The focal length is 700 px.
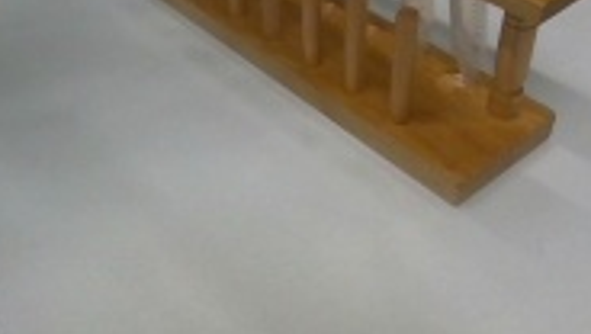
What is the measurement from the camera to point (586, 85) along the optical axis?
0.361 m

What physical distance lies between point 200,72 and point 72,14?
4.23 inches

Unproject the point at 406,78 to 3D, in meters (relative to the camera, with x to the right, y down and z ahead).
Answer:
(0.047, -0.038, 0.301)

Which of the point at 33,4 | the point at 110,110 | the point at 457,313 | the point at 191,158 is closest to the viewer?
the point at 457,313

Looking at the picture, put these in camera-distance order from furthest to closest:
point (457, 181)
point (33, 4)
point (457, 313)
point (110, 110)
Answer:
1. point (33, 4)
2. point (110, 110)
3. point (457, 181)
4. point (457, 313)

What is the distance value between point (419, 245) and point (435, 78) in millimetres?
94

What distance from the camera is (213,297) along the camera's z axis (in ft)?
0.896

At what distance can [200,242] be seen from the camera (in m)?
0.293

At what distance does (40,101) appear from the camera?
36.3 centimetres

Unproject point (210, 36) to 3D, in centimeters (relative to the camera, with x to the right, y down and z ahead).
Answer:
(-5.0, -7.6, 40.2)

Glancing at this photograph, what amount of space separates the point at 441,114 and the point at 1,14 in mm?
280

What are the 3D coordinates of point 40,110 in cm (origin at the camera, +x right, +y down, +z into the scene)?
(-13.4, -2.9, 35.7)

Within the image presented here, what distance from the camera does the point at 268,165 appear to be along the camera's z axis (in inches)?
12.80

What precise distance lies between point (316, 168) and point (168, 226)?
73 mm

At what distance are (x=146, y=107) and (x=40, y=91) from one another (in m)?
0.062

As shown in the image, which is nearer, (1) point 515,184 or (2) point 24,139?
(1) point 515,184

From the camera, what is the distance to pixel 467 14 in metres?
0.306

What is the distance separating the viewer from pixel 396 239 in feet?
0.960

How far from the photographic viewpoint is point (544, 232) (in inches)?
11.54

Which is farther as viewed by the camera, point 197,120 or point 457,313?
point 197,120

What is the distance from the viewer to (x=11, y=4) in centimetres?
43.4

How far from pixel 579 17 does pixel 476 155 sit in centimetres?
15.2

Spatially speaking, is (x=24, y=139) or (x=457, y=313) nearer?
(x=457, y=313)
